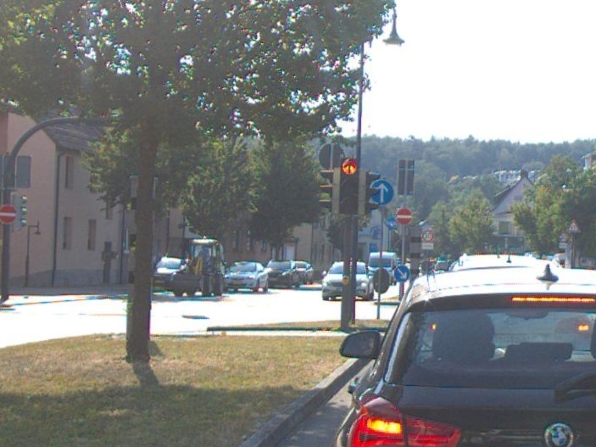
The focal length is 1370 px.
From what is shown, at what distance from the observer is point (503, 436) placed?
15.8 ft

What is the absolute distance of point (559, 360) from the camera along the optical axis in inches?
209

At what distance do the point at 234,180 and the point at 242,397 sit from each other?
64.9 metres

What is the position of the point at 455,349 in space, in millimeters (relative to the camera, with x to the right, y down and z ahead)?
(597, 458, 5178)

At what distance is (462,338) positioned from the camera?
20.1 feet

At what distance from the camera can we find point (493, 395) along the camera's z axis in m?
4.82

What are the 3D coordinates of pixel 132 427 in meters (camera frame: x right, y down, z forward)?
(-1.32, 1.57, 11.32)

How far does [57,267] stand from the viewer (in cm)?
6339

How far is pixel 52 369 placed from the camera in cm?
1700

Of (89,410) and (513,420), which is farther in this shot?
(89,410)

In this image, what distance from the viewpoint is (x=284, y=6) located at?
60.1 feet

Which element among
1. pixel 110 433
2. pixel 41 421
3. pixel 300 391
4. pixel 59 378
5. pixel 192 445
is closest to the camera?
pixel 192 445

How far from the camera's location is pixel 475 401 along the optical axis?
493 cm

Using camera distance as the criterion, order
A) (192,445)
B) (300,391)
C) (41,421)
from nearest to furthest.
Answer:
(192,445) < (41,421) < (300,391)

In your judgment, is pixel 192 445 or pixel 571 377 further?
pixel 192 445

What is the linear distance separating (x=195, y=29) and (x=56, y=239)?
49.1m

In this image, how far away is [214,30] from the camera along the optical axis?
49.7 ft

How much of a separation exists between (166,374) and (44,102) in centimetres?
332

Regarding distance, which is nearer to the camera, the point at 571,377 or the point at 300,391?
the point at 571,377

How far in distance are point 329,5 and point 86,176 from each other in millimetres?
51795

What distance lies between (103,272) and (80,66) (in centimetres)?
5260

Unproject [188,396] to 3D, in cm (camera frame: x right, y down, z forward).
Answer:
(-108, 164, 1390)

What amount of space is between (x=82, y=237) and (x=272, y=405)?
54469mm
